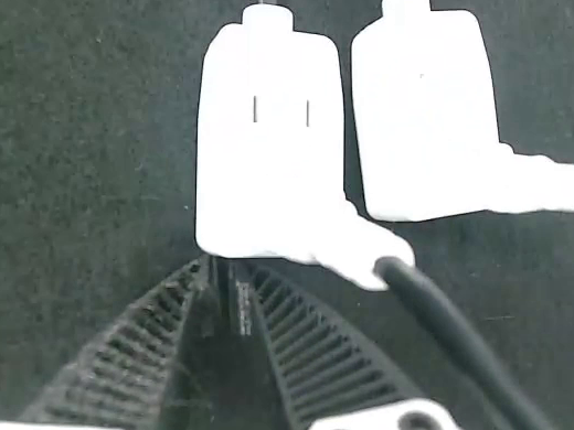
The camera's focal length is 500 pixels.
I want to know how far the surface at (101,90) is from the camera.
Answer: Roughly 4.4 inches.
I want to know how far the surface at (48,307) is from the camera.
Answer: Roughly 4.4 inches.
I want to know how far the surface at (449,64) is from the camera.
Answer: Roughly 4.8 inches.
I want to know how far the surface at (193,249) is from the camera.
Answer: Roughly 4.8 inches.
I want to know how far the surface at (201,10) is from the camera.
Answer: Roughly 4.7 inches.
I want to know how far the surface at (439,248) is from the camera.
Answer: Roughly 5.7 inches.
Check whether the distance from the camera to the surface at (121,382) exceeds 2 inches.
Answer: Yes.
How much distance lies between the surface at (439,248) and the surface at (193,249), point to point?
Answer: Roughly 2.7 inches.
